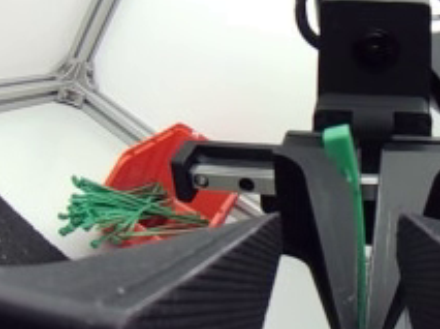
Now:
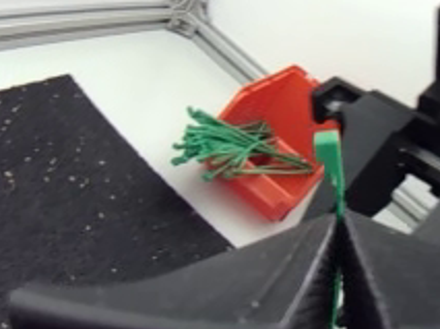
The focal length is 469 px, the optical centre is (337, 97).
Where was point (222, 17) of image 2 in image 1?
[109, 84]
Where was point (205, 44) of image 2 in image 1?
[95, 113]
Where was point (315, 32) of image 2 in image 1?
[199, 88]
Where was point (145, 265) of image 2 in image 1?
out of view
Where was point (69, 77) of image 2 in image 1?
out of view
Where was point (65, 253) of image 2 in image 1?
out of view
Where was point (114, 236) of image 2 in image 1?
hidden
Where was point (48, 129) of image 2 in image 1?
out of view
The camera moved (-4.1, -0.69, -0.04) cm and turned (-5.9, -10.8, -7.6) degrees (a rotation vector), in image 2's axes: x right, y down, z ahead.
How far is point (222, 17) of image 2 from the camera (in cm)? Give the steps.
In image 1: (109, 84)
Lens distortion: too large to triangulate
Estimated depth: about 89.6 cm
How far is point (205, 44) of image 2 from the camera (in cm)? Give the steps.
In image 1: (95, 113)
Lens distortion: too large to triangulate
Estimated depth: about 88.2 cm
